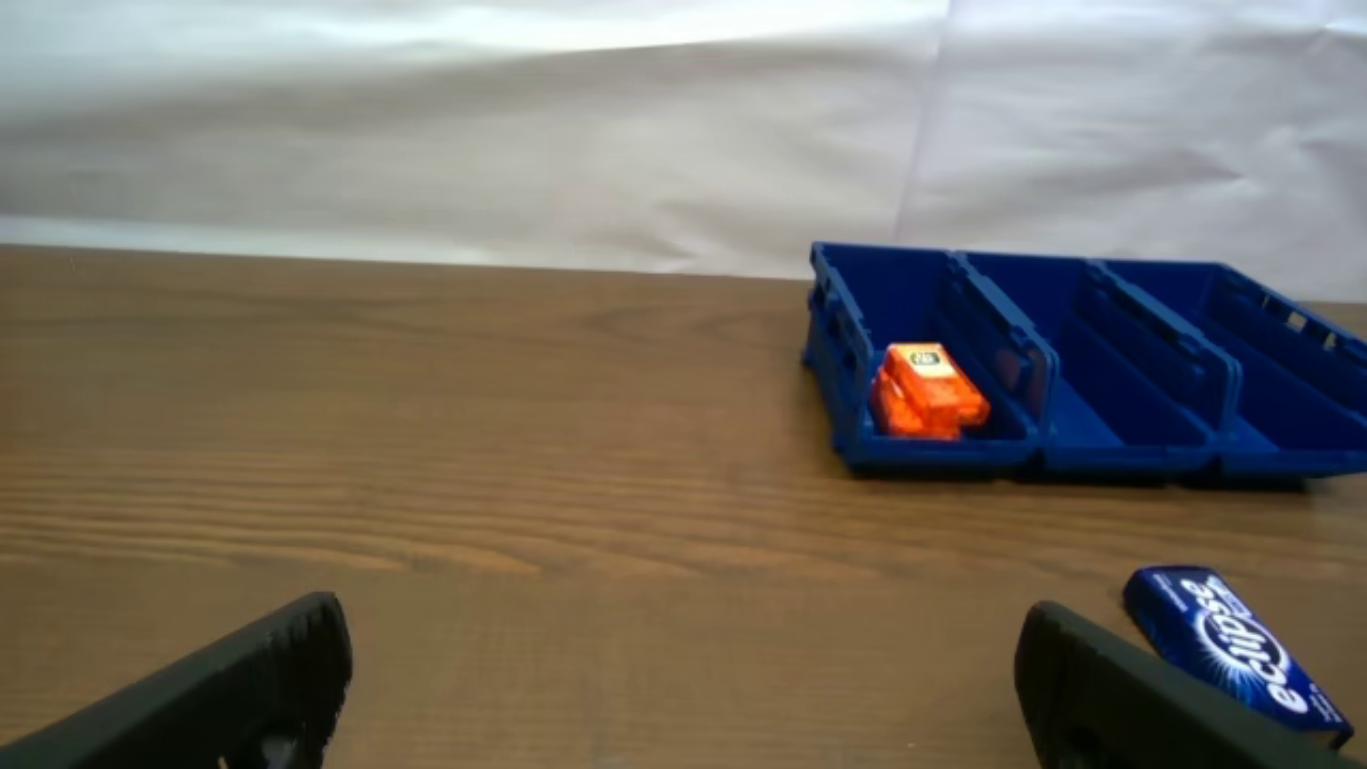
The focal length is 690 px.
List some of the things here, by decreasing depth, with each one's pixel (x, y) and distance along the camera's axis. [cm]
blue plastic bin: [863, 300], 47.5 cm
blue plastic bin: [1137, 389], 41.1 cm
blue plastic bin: [1301, 402], 40.3 cm
orange packet: [934, 391], 38.2 cm
blue gum pack: [1188, 614], 28.6 cm

